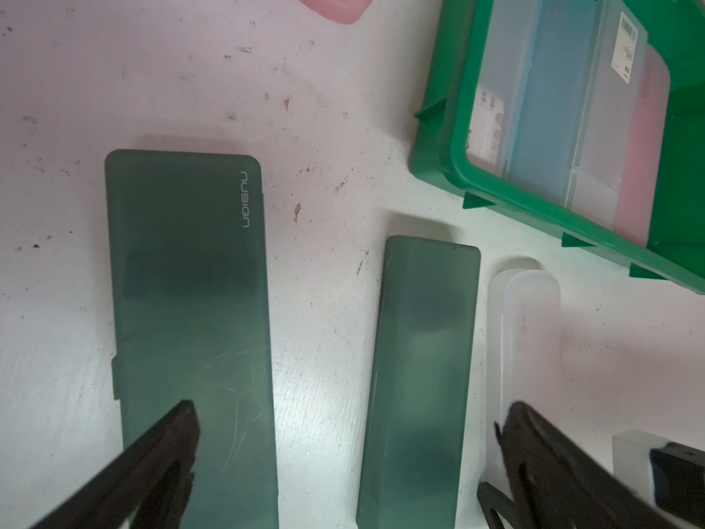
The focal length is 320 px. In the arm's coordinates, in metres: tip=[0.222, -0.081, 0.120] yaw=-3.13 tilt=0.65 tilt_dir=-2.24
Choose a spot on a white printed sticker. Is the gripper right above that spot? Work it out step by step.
White printed sticker: at (626, 37)
Where the gripper would land: (271, 331)
Offset right in the image ≈ 0.325 m
Offset up in the image ≈ 0.232 m
Image right, in the arm's axes = (cos(yaw), sin(yaw)) = (cos(-3.13), sin(-3.13)) = (-1.000, -0.012)
Image up, in the arm's axes = (-sin(yaw), cos(yaw)) = (0.012, -1.000)
Move = offset right × image right + offset up × image up = 0.325 × (-1.000, -0.012) + 0.232 × (0.012, -1.000) = (-0.322, -0.236) m
Target = tip + move = (0.222, -0.081) + (-0.322, -0.236) = (-0.100, -0.317) m
Distance to move = √((-0.322)² + (-0.236)²) = 0.399 m
Lined up (within 0.02 m)? 0.399 ≥ 0.02, so no
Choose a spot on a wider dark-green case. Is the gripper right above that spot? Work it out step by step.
Wider dark-green case: at (185, 201)
Where the gripper would land: (271, 331)
Offset right in the image ≈ -0.047 m
Offset up in the image ≈ 0.070 m
Image right, in the arm's axes = (cos(yaw), sin(yaw)) = (cos(-3.13), sin(-3.13)) = (-1.000, -0.012)
Image up, in the arm's axes = (-sin(yaw), cos(yaw)) = (0.012, -1.000)
Move = offset right × image right + offset up × image up = -0.047 × (-1.000, -0.012) + 0.070 × (0.012, -1.000) = (0.048, -0.069) m
Target = tip + move = (0.222, -0.081) + (0.048, -0.069) = (0.270, -0.150) m
Distance to move = √(0.048² + (-0.069)²) = 0.084 m
Lined up (within 0.02 m)? 0.084 ≥ 0.02, so no
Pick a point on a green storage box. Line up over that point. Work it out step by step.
Green storage box: at (683, 254)
Where the gripper would land: (271, 331)
Offset right in the image ≈ 0.428 m
Offset up in the image ≈ 0.038 m
Image right, in the arm's axes = (cos(yaw), sin(yaw)) = (cos(-3.13), sin(-3.13)) = (-1.000, -0.012)
Image up, in the arm's axes = (-sin(yaw), cos(yaw)) = (0.012, -1.000)
Move = offset right × image right + offset up × image up = 0.428 × (-1.000, -0.012) + 0.038 × (0.012, -1.000) = (-0.428, -0.043) m
Target = tip + move = (0.222, -0.081) + (-0.428, -0.043) = (-0.206, -0.124) m
Distance to move = √((-0.428)² + (-0.043)²) = 0.430 m
Already lined up (within 0.02 m)? 0.430 ≥ 0.02, so no
